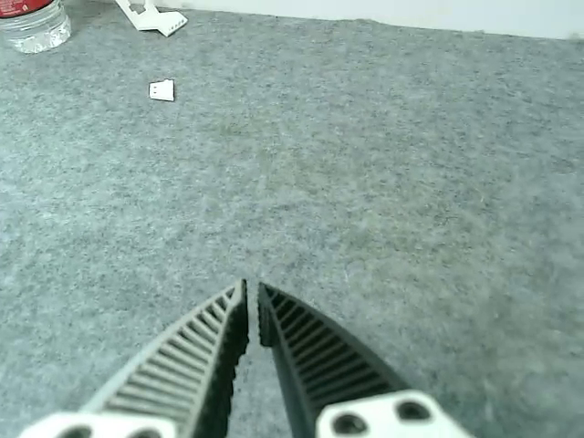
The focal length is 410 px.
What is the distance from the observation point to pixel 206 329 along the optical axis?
4.12 inches

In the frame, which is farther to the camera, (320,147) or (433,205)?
(320,147)

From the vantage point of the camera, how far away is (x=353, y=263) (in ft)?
0.741

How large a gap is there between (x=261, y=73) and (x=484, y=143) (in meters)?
0.191

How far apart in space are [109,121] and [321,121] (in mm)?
165

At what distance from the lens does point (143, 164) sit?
28.8 cm

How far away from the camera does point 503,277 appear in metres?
0.217

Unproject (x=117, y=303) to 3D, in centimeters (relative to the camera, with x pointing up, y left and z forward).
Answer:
(-4.4, 9.1, 21.7)

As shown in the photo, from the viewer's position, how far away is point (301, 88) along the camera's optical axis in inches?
13.46

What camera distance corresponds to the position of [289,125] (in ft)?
1.015

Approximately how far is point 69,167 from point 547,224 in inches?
12.14

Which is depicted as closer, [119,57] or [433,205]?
[433,205]

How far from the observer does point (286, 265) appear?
22.7 cm

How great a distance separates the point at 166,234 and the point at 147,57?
0.730 feet

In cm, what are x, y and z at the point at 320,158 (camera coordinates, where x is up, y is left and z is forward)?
(4.2, -2.1, 28.2)

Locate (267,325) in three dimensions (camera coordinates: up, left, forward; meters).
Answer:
(-0.030, 0.006, 0.118)

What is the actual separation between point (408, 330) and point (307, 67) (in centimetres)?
25.1

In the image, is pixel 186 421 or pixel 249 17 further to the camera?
pixel 249 17

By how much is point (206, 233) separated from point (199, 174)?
52mm

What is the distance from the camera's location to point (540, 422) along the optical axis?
0.172 m

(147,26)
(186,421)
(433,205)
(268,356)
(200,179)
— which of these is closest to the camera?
(186,421)

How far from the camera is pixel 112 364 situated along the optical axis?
0.643ft

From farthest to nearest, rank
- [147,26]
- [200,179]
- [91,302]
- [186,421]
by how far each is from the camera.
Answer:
[147,26] > [200,179] > [91,302] > [186,421]
